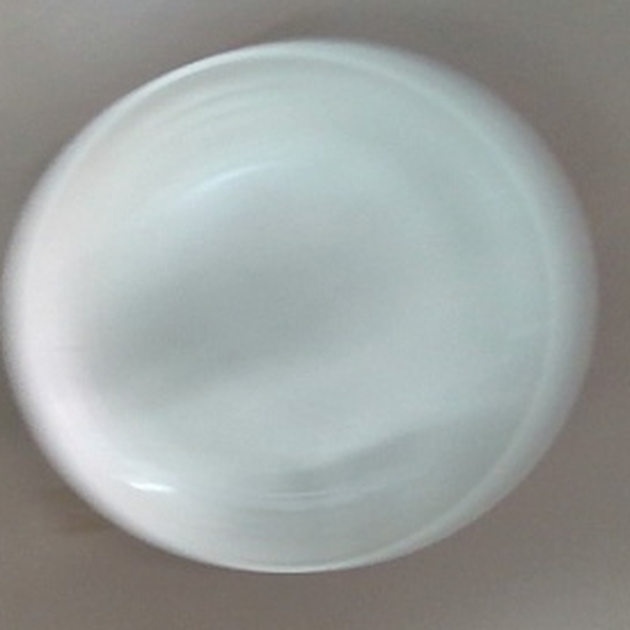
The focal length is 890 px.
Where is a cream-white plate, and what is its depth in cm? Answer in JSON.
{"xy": [298, 305], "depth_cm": 33.3}
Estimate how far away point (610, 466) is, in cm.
36.0
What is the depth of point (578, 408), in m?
0.350
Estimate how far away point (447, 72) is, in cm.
29.9
